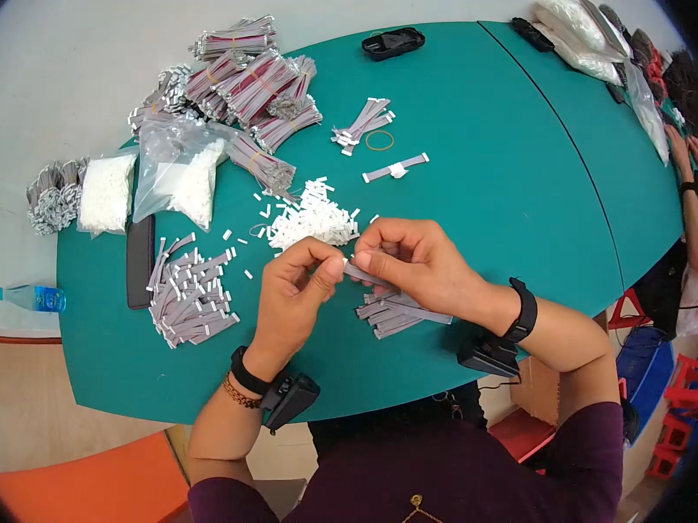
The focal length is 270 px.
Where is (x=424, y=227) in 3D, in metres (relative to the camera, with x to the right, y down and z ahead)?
(0.062, -0.027, 0.211)

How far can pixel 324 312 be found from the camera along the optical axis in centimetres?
30.0

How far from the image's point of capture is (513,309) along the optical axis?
0.214m

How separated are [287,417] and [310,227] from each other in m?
0.218

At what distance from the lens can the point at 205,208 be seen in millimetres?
330

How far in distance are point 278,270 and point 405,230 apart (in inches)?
4.48

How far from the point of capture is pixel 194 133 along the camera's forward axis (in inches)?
12.20

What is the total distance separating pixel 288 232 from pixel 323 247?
10.3 cm

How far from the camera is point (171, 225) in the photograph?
0.357m

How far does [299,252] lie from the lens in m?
0.232

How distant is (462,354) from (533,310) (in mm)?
83

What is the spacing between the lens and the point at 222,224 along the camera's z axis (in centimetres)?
34.5

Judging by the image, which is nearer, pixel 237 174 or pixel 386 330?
pixel 386 330

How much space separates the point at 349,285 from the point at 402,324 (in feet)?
0.247

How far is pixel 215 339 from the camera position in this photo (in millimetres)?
324

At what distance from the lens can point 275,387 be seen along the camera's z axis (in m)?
0.233

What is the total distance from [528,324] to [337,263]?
0.623 ft

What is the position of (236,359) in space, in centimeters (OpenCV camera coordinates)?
(-11.5, 10.4, 24.8)

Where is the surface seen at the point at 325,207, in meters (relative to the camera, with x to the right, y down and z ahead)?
(-0.029, -0.066, 0.325)

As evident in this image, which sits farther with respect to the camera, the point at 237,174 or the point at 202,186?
the point at 237,174
